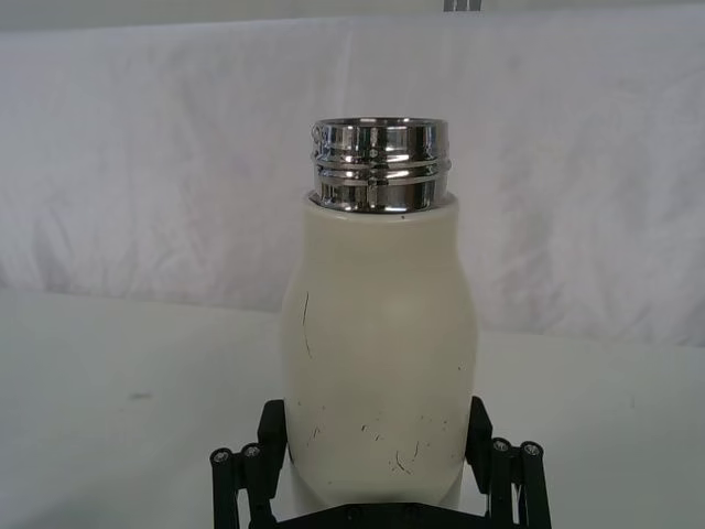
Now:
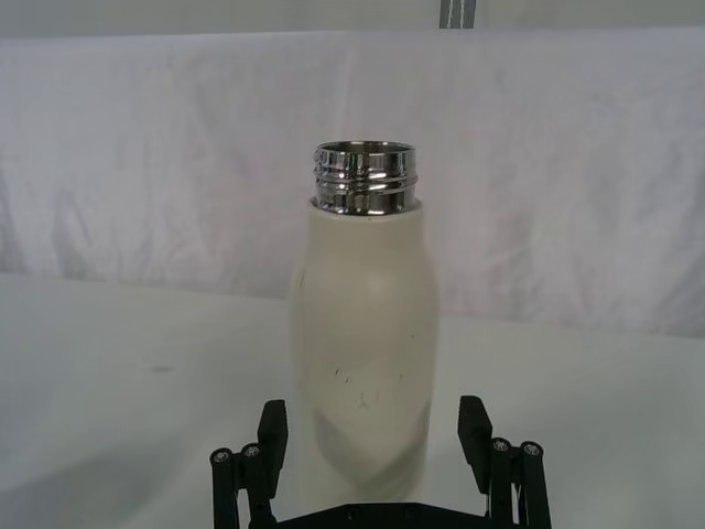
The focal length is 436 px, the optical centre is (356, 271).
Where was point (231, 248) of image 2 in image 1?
[223, 256]
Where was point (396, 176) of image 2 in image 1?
[422, 160]
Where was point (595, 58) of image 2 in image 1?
[619, 43]
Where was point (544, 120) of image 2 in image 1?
[563, 112]
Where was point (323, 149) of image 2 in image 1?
[323, 124]
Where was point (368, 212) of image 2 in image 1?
[385, 208]
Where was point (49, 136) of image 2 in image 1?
[25, 138]
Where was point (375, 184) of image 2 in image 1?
[394, 170]
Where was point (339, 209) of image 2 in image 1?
[347, 206]
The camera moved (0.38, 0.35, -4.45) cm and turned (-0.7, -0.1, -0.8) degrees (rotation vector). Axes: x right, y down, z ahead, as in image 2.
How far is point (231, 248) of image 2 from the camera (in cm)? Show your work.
In image 1: (223, 256)
Lens distortion: small
Corrected for the turn = (223, 256) rotated by (0.7, 0.1, 0.8) degrees = (224, 249)
Shift in x = 224 - 231 = -7 px, too small to triangulate
Depth ≈ 60.7 cm
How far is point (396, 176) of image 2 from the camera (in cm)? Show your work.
In image 1: (422, 160)
Lens distortion: small
Corrected for the turn = (422, 160) rotated by (0.7, 0.1, 0.8) degrees = (425, 155)
Shift in x = 425 - 396 = 29 px
Pixels from centre = 425 - 356 = 69 px
Depth = (focal length * move right - pixels from centre * move ahead) / shift = (436 * 0.38 - 69 * (-4.45)) / 29 = (165.68 - (-307.05)) / 29 = 472.73 / 29 = 16.3 cm
